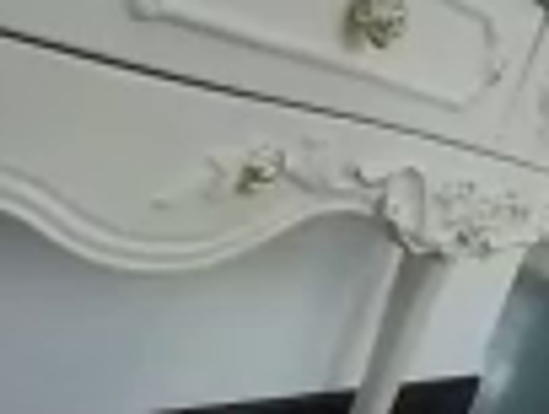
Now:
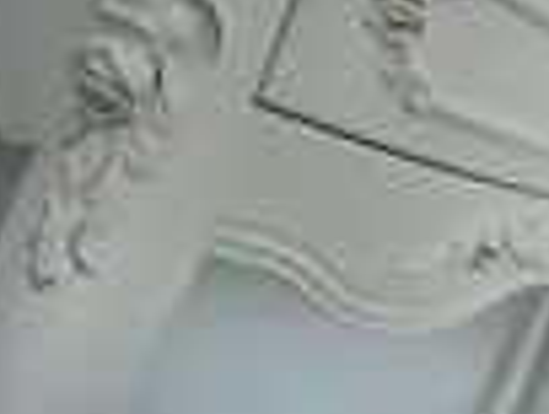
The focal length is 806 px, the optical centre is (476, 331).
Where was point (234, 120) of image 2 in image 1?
out of view
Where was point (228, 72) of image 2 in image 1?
out of view
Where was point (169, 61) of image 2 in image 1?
out of view
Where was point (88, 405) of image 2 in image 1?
out of view
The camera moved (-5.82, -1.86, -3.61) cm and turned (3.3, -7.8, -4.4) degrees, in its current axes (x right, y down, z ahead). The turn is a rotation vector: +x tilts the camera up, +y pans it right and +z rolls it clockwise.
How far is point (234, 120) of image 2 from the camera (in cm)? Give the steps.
In image 1: out of view, so can't triangulate
Depth by eye ≈ 35.1 cm
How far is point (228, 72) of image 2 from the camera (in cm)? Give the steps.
In image 1: out of view, so can't triangulate
Depth by eye ≈ 33.5 cm
